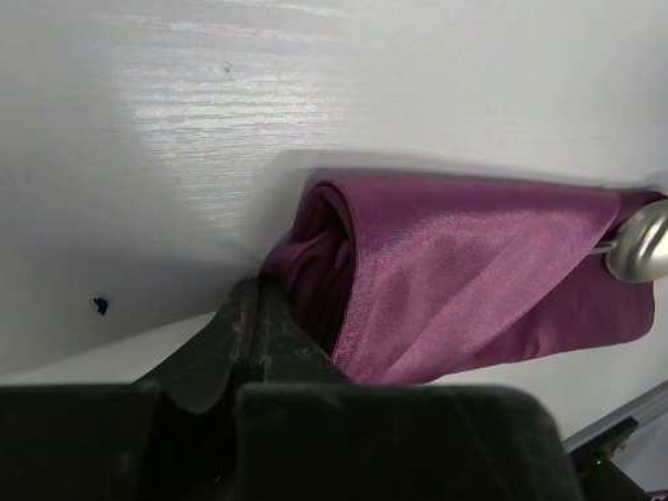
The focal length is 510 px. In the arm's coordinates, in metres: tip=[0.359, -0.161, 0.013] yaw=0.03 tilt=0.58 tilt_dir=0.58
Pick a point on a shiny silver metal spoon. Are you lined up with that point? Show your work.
Shiny silver metal spoon: at (651, 244)
Spot straight below the gripper: (260, 290)
Offset right in the image: about 0.206 m
Offset up in the image: about -0.048 m (measured parallel to the ground, though from here the point appears above the landing spot)
Image right, in the arm's axes = (cos(yaw), sin(yaw)) = (cos(0.03), sin(0.03)) = (1.000, 0.030)
Image up, in the arm's axes = (-sin(yaw), cos(yaw)) = (-0.030, 1.000)
Move = offset right * image right + offset up * image up = 0.206 * (1.000, 0.030) + (-0.048) * (-0.030, 1.000) = (0.207, -0.042) m
Goal = tip + move = (0.359, -0.161) + (0.207, -0.042) = (0.566, -0.203) m
Length of the move = sqrt(0.207^2 + (-0.042)^2) = 0.211 m
Lined up (within 0.02 m)? 0.211 >= 0.02, so no
